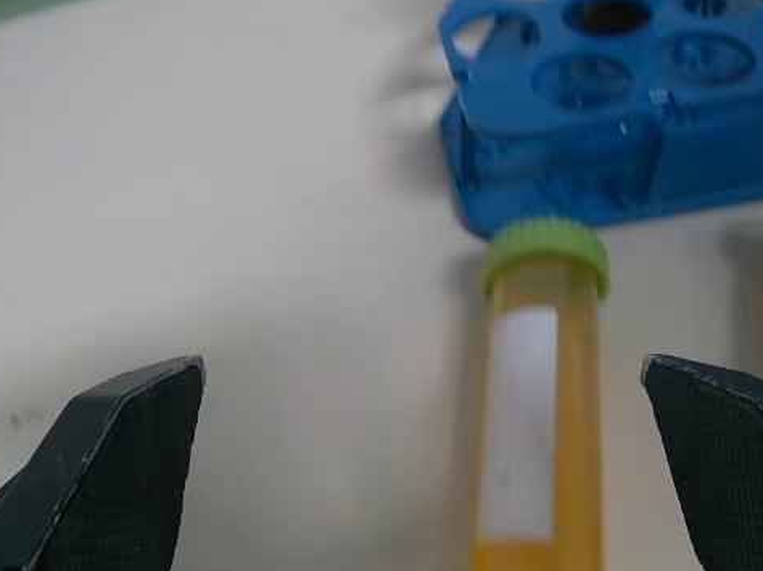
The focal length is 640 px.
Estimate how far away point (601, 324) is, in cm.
18.2
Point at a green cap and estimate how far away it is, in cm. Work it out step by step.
Location: (532, 238)
Endpoints: (488, 257), (607, 257)
Span in the image = 607 - 488 = 119 px
Actual span ≈ 3.1 cm
Distance = focal length * actual span / span in the image = 640 * 3.1 / 119 = 16.7 cm
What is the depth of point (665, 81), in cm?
17.5
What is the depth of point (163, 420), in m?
0.084
